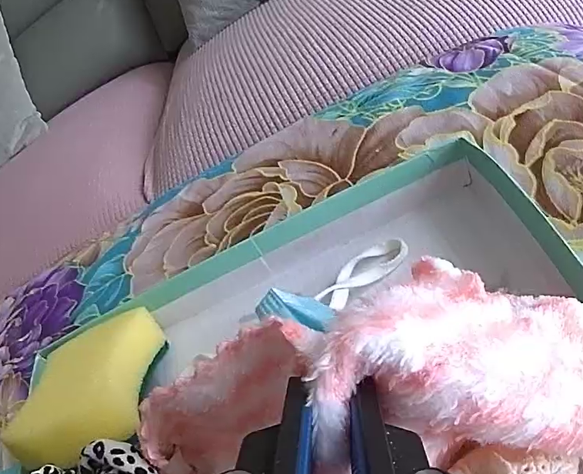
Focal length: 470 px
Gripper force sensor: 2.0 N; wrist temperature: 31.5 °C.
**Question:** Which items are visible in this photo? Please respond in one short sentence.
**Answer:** A fluffy pink cloth, a yellow sponge, a blue item with a white strap, and a black-and-white spotted item are in a shallow box on a floral surface, with a gripper in front and pink seating behind.

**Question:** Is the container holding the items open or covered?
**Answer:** Open at the top.

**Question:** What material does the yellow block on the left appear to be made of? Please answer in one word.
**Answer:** Foam

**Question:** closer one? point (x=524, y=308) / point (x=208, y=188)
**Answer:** point (x=524, y=308)

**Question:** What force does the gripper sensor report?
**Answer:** 2.0 N

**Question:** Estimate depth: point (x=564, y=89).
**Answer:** 25.2 cm

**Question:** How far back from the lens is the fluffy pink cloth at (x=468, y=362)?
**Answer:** 10.5 cm

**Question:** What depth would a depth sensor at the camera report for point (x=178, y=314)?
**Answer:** 26.4 cm

